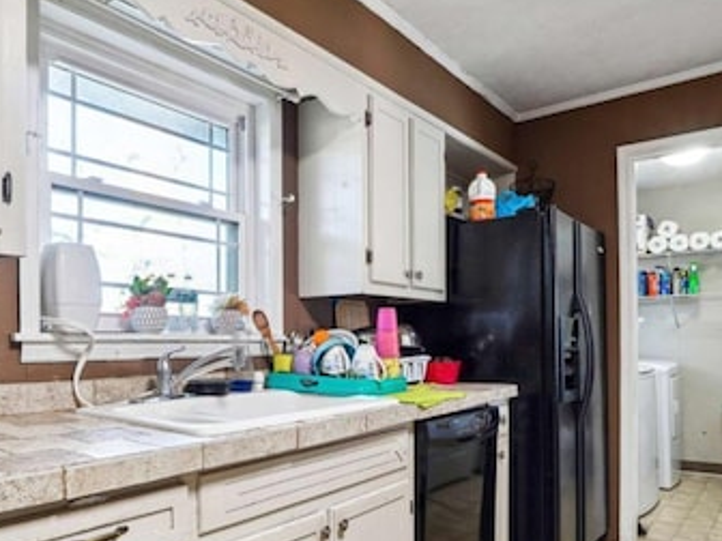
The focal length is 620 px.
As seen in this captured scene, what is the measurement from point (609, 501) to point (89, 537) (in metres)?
3.06

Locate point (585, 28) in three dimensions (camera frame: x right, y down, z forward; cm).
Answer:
(96, -103, 297)

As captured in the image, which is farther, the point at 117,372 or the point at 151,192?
the point at 151,192

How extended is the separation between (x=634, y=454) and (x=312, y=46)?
2.67 metres

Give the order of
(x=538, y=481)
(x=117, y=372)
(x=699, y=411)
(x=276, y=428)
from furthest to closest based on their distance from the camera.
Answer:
(x=699, y=411) → (x=538, y=481) → (x=117, y=372) → (x=276, y=428)

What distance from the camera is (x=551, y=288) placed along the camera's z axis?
272 centimetres

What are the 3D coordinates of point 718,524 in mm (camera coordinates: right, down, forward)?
(2139, 1555, 3836)

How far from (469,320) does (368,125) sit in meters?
1.03

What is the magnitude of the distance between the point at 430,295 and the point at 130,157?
4.60 ft

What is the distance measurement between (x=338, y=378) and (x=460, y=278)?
1157mm

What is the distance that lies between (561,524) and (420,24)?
2.27 meters

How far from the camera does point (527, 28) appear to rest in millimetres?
2953

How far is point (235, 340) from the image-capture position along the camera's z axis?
213 cm

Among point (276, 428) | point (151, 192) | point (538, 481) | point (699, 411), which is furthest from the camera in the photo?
point (699, 411)

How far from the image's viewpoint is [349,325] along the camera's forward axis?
2677mm

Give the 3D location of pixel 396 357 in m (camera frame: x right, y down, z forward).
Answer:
(0.13, 0.36, 2.48)

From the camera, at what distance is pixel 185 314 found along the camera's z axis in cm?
212

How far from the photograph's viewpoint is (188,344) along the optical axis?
1.96 m

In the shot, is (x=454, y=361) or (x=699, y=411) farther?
(x=699, y=411)

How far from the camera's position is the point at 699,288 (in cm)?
550

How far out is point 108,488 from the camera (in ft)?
3.23

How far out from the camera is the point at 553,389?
270cm

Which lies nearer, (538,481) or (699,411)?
(538,481)
